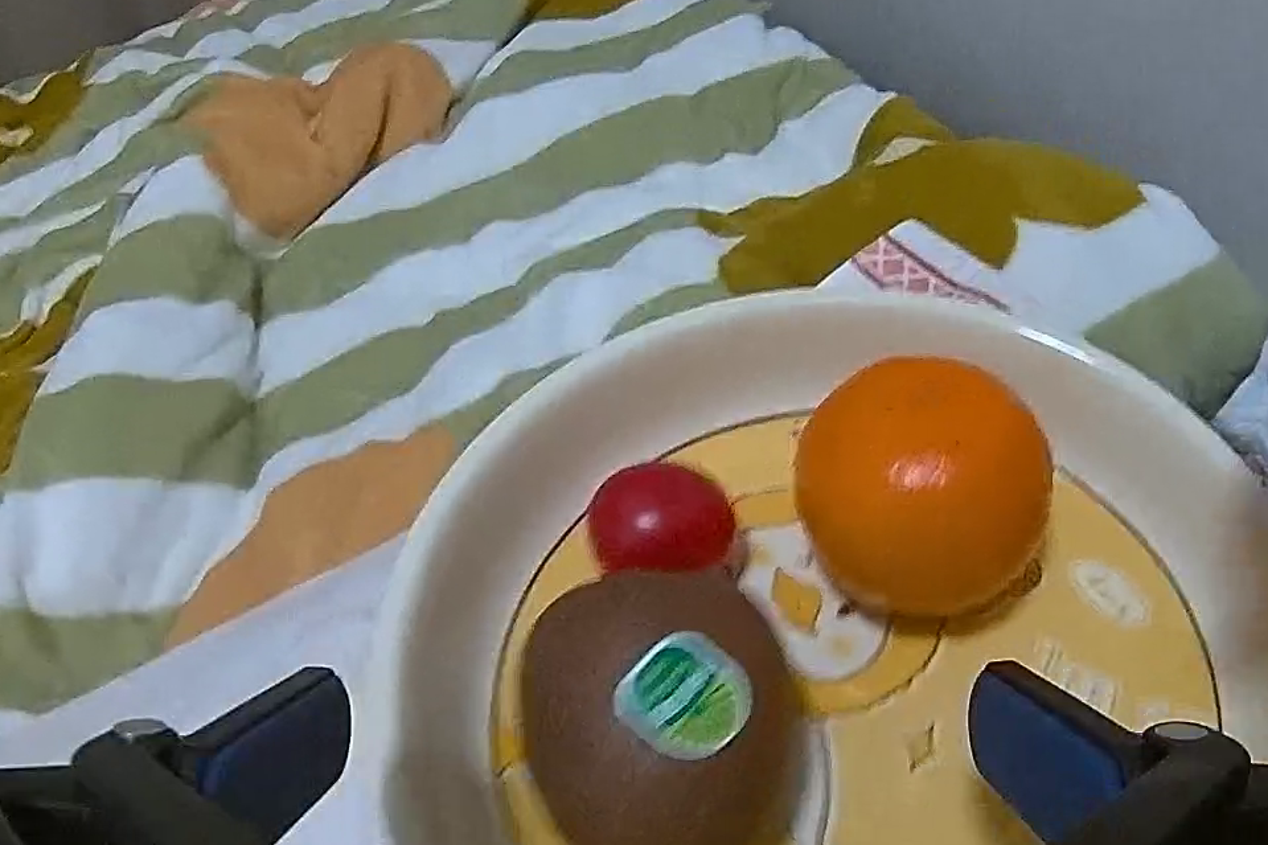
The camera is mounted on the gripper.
Jaw opening for the small orange fruit at 922,464?
1. 45.7 cm
2. 22.7 cm
3. 11.3 cm
4. 5.6 cm

4

Estimate the true distance between the red ball at 657,512 and the small orange fruit at 922,464.
1. 5.7 cm
2. 10.7 cm
3. 19.8 cm
4. 36.9 cm

1

